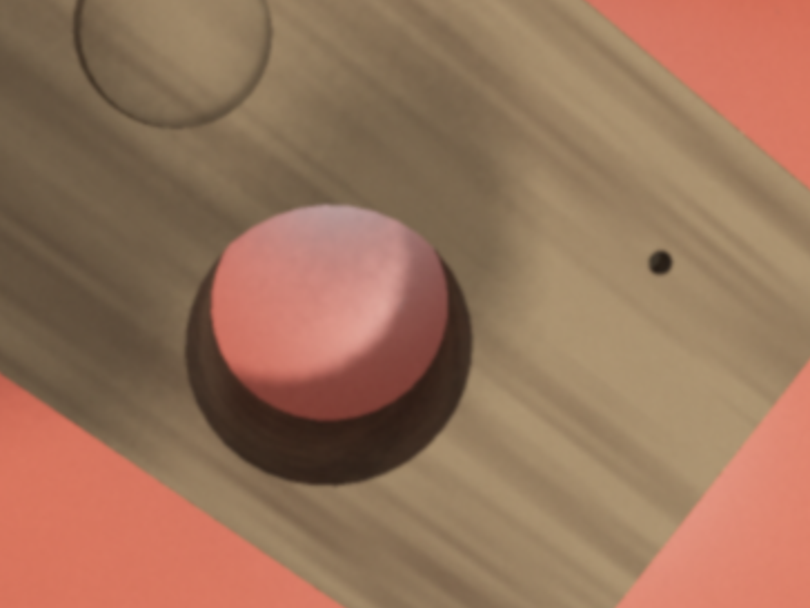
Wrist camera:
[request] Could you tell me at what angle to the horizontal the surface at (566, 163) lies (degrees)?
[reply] 0°.
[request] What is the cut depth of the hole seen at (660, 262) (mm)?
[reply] 7 mm.
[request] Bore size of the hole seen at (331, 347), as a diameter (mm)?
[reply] 46 mm.
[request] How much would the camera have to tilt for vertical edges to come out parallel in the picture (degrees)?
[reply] 78°.
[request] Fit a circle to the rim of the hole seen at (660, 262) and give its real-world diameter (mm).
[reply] 4 mm.
